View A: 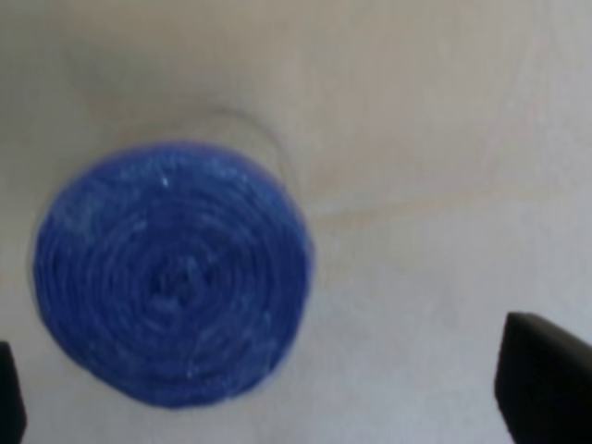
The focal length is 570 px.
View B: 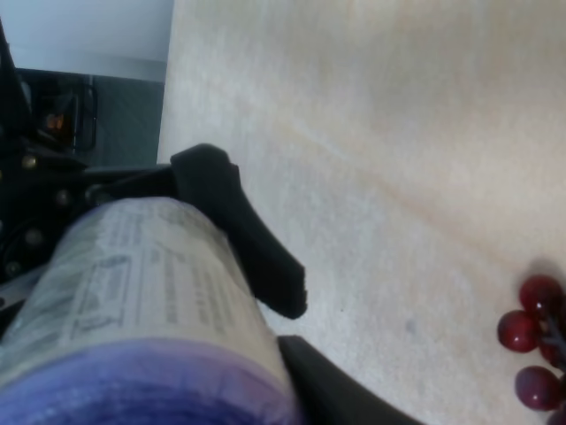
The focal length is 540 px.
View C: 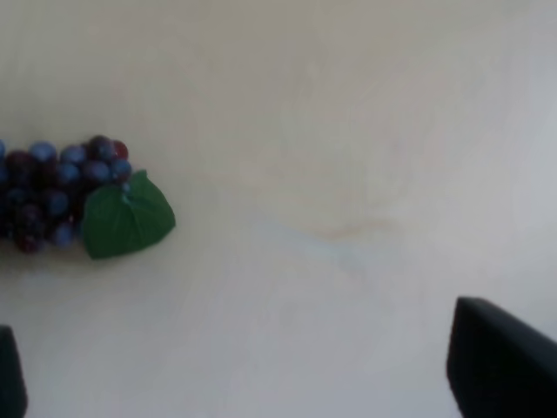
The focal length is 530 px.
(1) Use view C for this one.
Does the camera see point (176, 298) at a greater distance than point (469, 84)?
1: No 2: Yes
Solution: 1
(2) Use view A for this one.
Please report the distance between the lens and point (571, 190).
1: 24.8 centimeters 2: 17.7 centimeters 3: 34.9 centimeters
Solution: 1
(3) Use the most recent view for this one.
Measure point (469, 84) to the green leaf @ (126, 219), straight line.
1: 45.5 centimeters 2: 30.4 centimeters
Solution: 2
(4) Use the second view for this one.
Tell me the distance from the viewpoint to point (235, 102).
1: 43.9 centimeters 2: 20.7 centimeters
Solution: 1
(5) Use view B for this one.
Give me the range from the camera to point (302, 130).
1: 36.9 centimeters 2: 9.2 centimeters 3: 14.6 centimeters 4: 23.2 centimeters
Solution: 1
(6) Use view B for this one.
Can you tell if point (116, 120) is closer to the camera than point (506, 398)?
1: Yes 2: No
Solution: 2
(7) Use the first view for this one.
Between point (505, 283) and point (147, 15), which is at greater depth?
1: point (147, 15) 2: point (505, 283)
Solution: 2
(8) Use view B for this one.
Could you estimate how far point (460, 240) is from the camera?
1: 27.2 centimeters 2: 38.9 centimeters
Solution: 1
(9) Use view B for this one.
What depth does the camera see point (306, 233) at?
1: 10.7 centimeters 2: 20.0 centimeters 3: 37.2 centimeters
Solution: 3
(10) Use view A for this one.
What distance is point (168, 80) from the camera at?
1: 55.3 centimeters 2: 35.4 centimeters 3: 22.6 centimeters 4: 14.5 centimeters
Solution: 3
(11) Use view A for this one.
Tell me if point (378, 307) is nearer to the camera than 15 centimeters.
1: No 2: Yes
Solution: 1
